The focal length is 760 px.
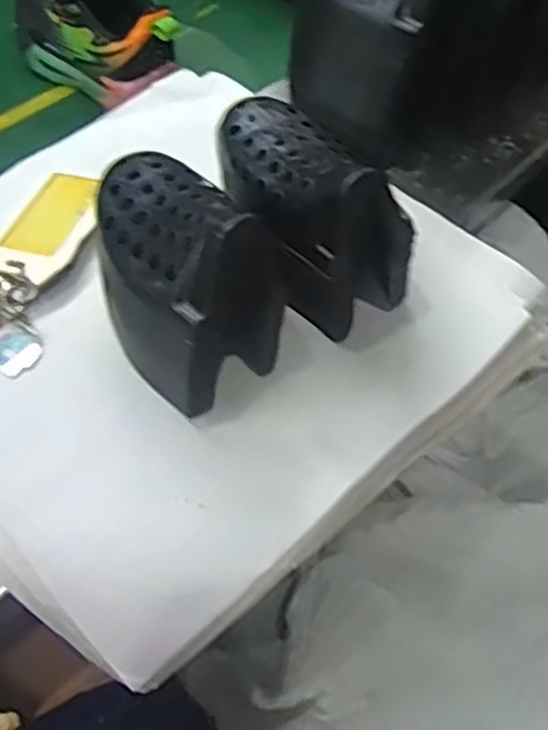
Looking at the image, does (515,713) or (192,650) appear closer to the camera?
(192,650)

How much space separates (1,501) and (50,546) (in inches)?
1.59

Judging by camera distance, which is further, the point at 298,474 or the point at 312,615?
the point at 312,615

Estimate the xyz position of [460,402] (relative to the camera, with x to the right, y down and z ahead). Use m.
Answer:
(0.129, 0.025, 0.525)

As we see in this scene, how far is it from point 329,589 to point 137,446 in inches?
10.30

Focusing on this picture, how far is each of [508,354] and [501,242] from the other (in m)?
0.280

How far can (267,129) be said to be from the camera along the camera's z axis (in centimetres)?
47.5

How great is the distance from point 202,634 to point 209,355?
162mm

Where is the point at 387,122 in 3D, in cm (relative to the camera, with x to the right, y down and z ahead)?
(9.4, -20.0, 61.1)

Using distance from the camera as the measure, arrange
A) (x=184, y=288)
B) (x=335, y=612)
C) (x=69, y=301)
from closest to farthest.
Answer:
(x=184, y=288) < (x=69, y=301) < (x=335, y=612)

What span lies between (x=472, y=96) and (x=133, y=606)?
50.0cm

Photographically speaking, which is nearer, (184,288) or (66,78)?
(184,288)

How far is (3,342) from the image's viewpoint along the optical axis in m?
0.516

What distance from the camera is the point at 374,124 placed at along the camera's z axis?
615mm

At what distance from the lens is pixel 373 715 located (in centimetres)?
61.3

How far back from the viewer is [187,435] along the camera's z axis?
0.479 meters

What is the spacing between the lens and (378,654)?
24.98 inches

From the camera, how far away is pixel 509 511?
2.452ft

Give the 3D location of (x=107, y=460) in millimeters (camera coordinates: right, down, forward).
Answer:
(-103, 58, 474)

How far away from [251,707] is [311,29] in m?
0.547

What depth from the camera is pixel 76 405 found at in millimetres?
490

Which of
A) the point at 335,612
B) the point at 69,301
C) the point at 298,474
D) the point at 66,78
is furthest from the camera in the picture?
the point at 66,78

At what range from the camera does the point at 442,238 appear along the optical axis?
0.570 m
